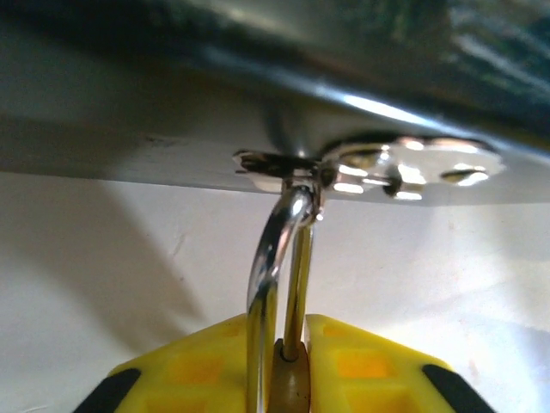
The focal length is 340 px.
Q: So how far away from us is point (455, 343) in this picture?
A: About 16.7 cm.
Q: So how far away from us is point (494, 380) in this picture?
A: About 18.4 cm.
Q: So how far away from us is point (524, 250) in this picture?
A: About 20.5 cm.
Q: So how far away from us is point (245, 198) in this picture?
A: About 11.1 cm.
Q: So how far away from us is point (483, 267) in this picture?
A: About 18.1 cm.
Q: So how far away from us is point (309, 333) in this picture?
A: About 7.9 cm.
